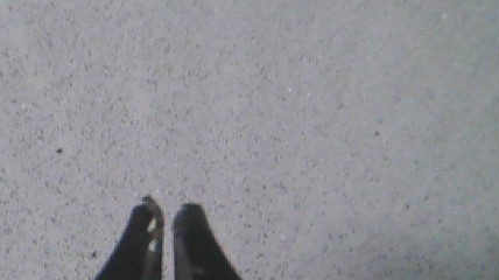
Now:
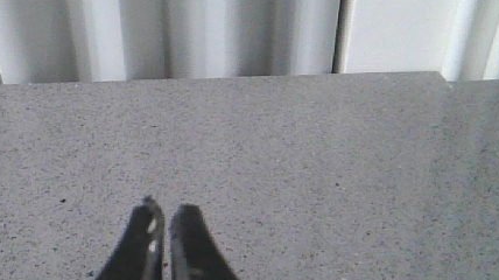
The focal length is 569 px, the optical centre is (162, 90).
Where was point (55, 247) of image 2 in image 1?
[53, 217]
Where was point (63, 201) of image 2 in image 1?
[59, 151]
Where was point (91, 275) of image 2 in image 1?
[94, 258]
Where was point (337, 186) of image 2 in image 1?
[377, 135]
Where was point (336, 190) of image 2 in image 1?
[375, 142]
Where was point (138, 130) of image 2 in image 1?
[142, 44]
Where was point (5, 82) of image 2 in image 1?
out of view
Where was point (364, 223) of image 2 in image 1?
[404, 192]
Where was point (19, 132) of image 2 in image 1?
[2, 45]
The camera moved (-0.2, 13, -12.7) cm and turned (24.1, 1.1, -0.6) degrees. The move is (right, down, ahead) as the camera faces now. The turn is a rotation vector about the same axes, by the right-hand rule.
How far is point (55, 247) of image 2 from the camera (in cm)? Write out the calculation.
Match in image 1: (53, 217)
Lens distortion: small
With the camera's turn undone = (53, 217) rotated by (-24.1, -1.1, 0.6) degrees = (13, 514)
Parallax in y = 514 − 247 = 267 px
Pixels from centre = 514 − 90 = 424 px
Depth = (focal length × move down − pixels from centre × move ahead) / parallax = (569 × 13 − 424 × (-12.7)) / 267 = (7397 − (-5384.8)) / 267 = 12781.8 / 267 = 47.9 cm
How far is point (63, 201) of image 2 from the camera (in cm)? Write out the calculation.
Match in image 1: (59, 151)
Lens distortion: small
With the camera's turn undone = (59, 151) rotated by (-24.1, -1.1, 0.6) degrees = (29, 421)
Parallax in y = 421 − 201 = 220 px
Pixels from centre = 421 − 90 = 331 px
Depth = (focal length × move down − pixels from centre × move ahead) / parallax = (569 × 13 − 331 × (-12.7)) / 220 = (7397 − (-4203.7)) / 220 = 11600.7 / 220 = 52.7 cm
